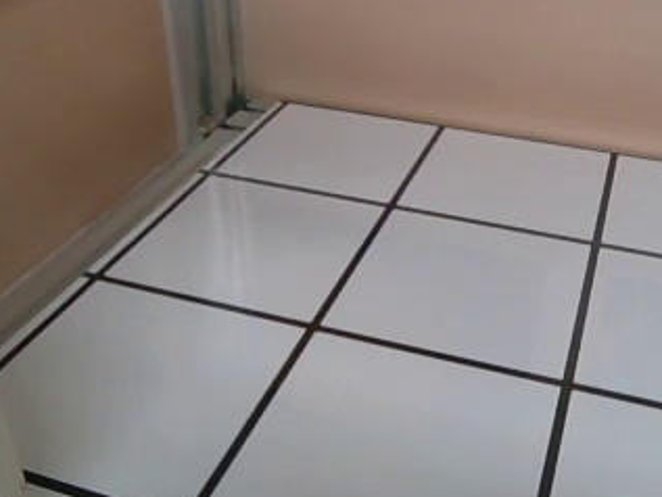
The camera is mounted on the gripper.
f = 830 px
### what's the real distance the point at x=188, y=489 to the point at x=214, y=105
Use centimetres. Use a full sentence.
In the real scene, the point at x=188, y=489 and the point at x=214, y=105 are separated by 33.9 centimeters, point to point.

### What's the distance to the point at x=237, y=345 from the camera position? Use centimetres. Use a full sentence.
Relative to the camera, the point at x=237, y=345 sits at a depth of 31.9 centimeters.

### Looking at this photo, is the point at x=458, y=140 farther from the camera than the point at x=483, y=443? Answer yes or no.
Yes

